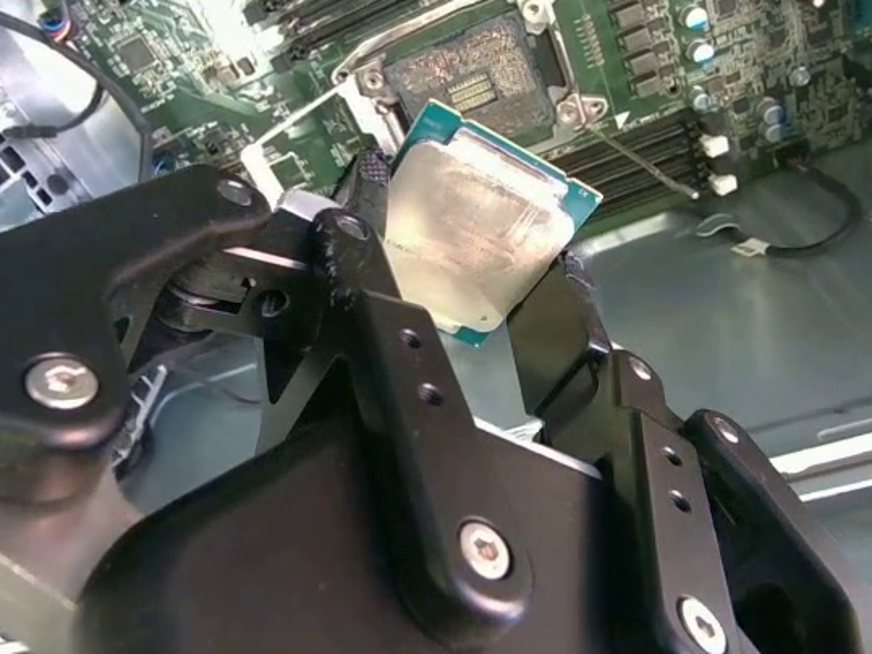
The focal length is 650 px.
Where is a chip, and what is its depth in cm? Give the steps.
Pixel: (479, 229)
Opposite edges: (389, 183), (544, 275)
Apparent size = sqrt((544 - 389)**2 + (275 - 183)**2) = 180 px
Physical size ~ 4.2 cm
Distance from the camera = focal length * physical size / apparent size = 650 * 4.2 / 180 = 15.2 cm
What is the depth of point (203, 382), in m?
0.364
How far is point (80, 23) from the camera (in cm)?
25.9
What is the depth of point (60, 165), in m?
0.312
